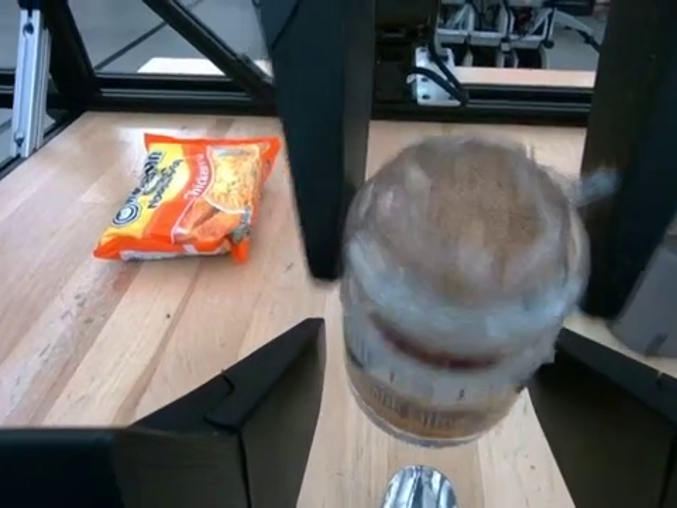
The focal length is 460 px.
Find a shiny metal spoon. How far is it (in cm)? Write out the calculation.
Position in the image: (419, 488)
Edge pixels: (388, 486), (452, 486)
Apparent size = 452 - 388 = 64 px
True size ≈ 2.8 cm
Distance = focal length × true size / apparent size = 460 × 2.8 / 64 = 20.1 cm
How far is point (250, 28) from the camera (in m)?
3.256
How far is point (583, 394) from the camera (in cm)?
7.8
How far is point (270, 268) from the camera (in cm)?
33.7
